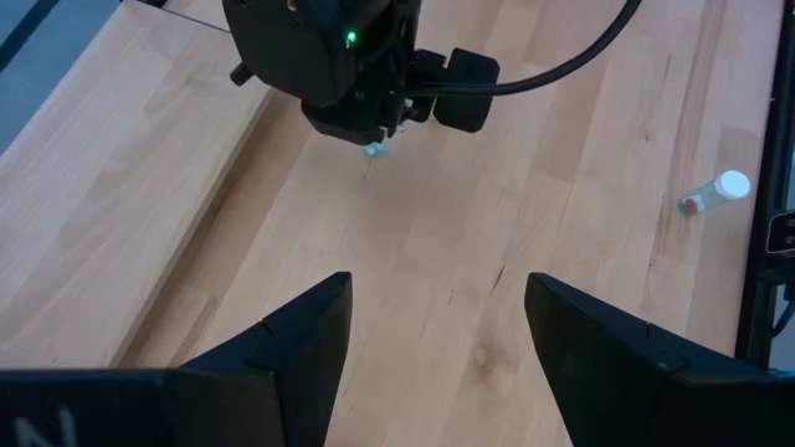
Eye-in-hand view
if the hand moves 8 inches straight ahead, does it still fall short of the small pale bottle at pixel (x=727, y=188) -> yes
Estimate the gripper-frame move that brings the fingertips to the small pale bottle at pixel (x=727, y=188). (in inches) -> 11.2 inches right; 1.4 inches down; 10.0 inches forward
